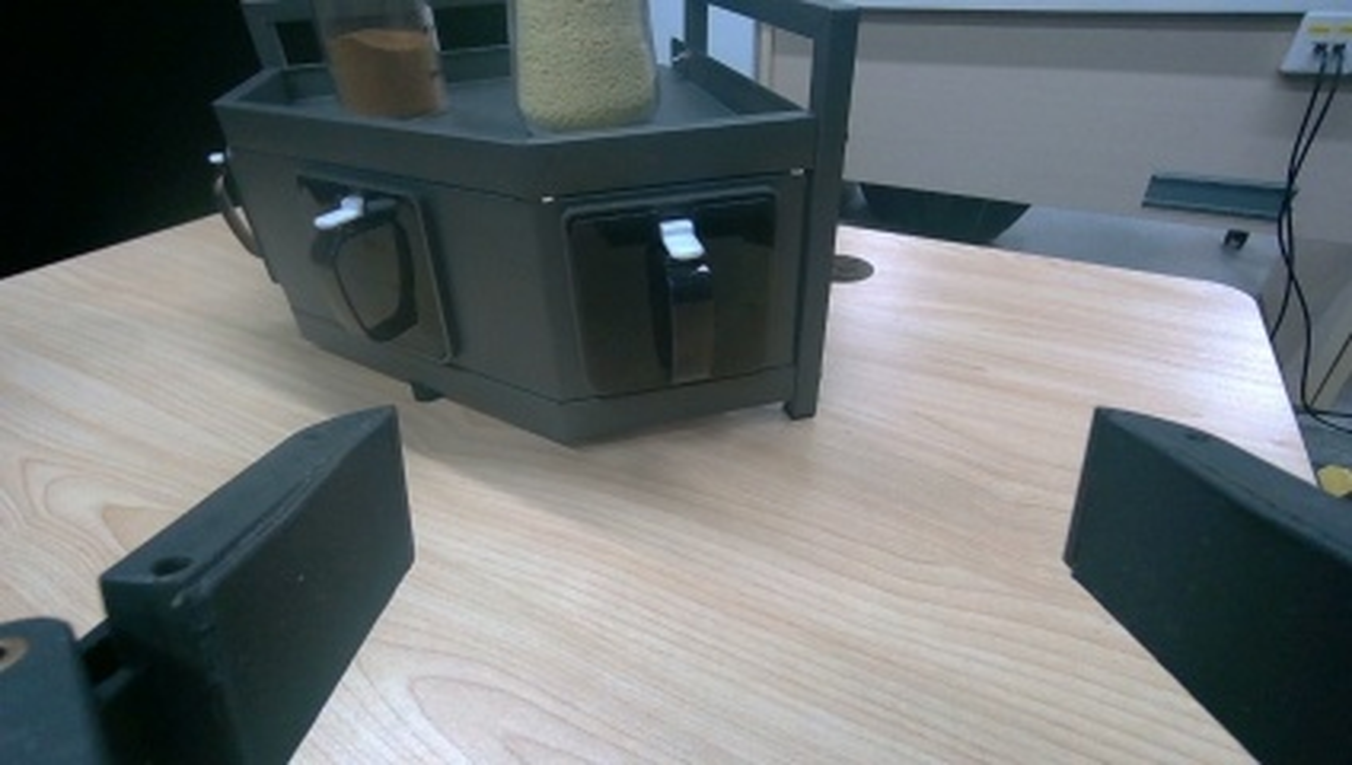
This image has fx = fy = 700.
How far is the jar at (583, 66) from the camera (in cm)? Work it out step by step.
True span ≈ 6.8 cm
Edge pixels: (514, 66), (655, 66)
Span in pixels = 655 - 514 = 141 px
Distance from the camera = focal length × true span / span in pixels = 700 × 6.8 / 141 = 33.8 cm
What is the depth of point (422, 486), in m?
0.35
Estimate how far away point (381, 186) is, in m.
0.34
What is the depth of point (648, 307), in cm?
32.2
